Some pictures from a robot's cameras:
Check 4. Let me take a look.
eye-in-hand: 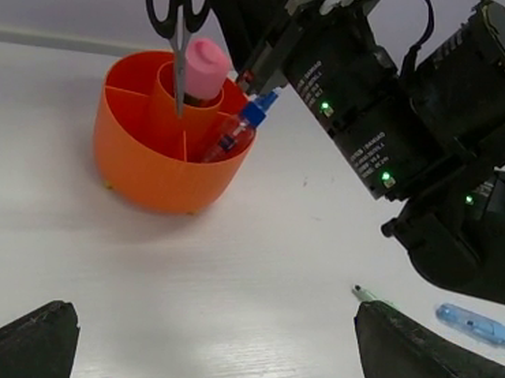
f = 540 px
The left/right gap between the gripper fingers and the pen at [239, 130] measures 1.0 cm to the right.
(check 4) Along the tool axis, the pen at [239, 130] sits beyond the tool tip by 31.5 cm.
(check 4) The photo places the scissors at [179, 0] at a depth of 38.6 cm.
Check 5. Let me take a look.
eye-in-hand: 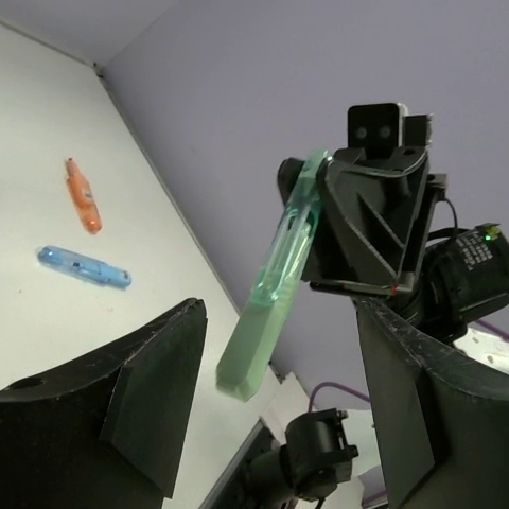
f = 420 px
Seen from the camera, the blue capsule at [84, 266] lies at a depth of 47.3 cm.
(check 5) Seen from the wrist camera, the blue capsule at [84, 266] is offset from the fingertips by 23.6 cm to the left.
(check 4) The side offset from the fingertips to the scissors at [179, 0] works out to 3.4 cm to the left.
